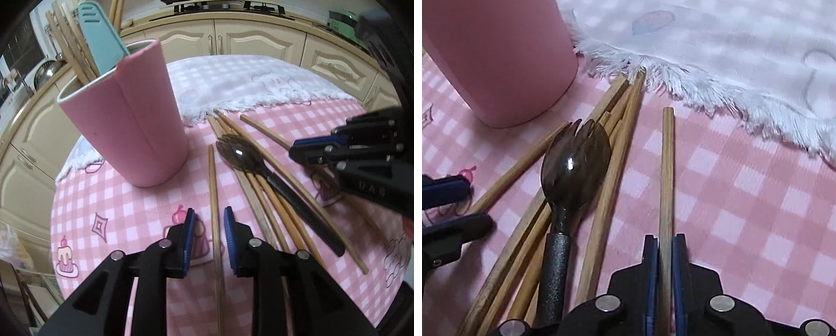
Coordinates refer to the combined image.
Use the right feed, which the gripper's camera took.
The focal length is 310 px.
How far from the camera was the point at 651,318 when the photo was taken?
0.249ft

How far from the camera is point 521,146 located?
17.1cm

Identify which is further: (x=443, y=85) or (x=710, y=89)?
(x=443, y=85)

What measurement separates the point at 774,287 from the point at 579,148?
4.26 inches

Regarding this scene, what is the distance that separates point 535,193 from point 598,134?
0.147 ft

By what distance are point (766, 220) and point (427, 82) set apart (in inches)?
11.51

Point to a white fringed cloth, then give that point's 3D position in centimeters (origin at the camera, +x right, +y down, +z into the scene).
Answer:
(761,30), at (8.5, -9.1, 17.4)

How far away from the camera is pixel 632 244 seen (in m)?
0.132

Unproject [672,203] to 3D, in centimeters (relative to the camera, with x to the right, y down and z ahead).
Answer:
(1.9, 1.6, 13.6)

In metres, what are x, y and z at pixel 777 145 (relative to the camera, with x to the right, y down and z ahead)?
(0.073, -0.011, 0.138)

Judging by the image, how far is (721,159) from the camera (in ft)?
0.463

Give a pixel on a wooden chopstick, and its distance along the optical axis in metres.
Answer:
(666, 169), 0.141 metres

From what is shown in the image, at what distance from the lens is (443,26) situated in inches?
4.35

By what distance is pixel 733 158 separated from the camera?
14.0 cm

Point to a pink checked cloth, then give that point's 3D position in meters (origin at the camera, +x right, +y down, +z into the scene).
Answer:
(811, 259), at (0.077, 0.040, 0.110)

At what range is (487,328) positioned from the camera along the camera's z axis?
0.122 metres

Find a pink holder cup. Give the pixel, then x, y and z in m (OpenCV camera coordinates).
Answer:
[488, 30], at (-0.068, -0.063, 0.124)

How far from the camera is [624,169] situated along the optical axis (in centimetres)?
14.9

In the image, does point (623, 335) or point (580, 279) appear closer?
point (623, 335)

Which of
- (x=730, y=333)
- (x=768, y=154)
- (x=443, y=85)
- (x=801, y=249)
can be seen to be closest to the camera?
(x=730, y=333)

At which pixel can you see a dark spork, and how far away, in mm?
(573, 165), 142 mm

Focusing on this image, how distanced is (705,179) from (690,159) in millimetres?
13
